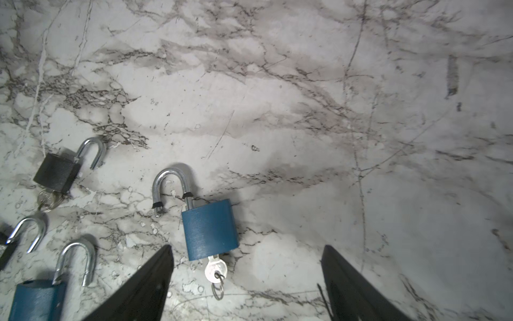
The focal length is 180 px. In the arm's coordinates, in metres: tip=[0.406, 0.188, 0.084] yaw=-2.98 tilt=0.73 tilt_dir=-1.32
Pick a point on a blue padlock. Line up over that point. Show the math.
Blue padlock: at (209, 222)
Going straight down, the gripper lands at: (253, 234)
Error right in the image ≈ -0.036 m
Error up in the image ≈ 0.011 m
Image right, in the arm's axes = (cos(yaw), sin(yaw)) = (cos(-2.98), sin(-2.98)) = (-0.987, -0.161)
Image up, in the arm's axes = (-sin(yaw), cos(yaw)) = (0.161, -0.987)
Move = error right × image right + error up × image up = -0.036 × (-0.987, -0.161) + 0.011 × (0.161, -0.987) = (0.037, -0.005) m
New position = tip + move = (0.406, 0.188) + (0.037, -0.005) = (0.443, 0.183) m
Length of the move = √(0.037² + (-0.005)²) = 0.037 m
Already lined up (within 0.02 m)? 0.037 ≥ 0.02, so no
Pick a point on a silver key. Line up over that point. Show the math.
Silver key: at (216, 265)
Going straight down, the gripper lands at: (253, 234)
Error right in the image ≈ -0.031 m
Error up in the image ≈ -0.022 m
Image right, in the arm's axes = (cos(yaw), sin(yaw)) = (cos(-2.98), sin(-2.98)) = (-0.987, -0.161)
Image up, in the arm's axes = (-sin(yaw), cos(yaw)) = (0.161, -0.987)
Move = error right × image right + error up × image up = -0.031 × (-0.987, -0.161) + (-0.022) × (0.161, -0.987) = (0.027, 0.027) m
New position = tip + move = (0.406, 0.188) + (0.027, 0.027) = (0.433, 0.215) m
Length of the move = √(0.027² + 0.027²) = 0.038 m
Already lined up (within 0.02 m)? 0.038 ≥ 0.02, so no
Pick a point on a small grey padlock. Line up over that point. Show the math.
Small grey padlock: at (57, 171)
Going straight down, the gripper lands at: (253, 234)
Error right in the image ≈ -0.194 m
Error up in the image ≈ 0.055 m
Image right, in the arm's axes = (cos(yaw), sin(yaw)) = (cos(-2.98), sin(-2.98)) = (-0.987, -0.161)
Image up, in the arm's axes = (-sin(yaw), cos(yaw)) = (0.161, -0.987)
Move = error right × image right + error up × image up = -0.194 × (-0.987, -0.161) + 0.055 × (0.161, -0.987) = (0.200, -0.023) m
New position = tip + move = (0.406, 0.188) + (0.200, -0.023) = (0.606, 0.165) m
Length of the move = √(0.200² + (-0.023)²) = 0.201 m
Already lined up (within 0.02 m)? 0.201 ≥ 0.02, so no
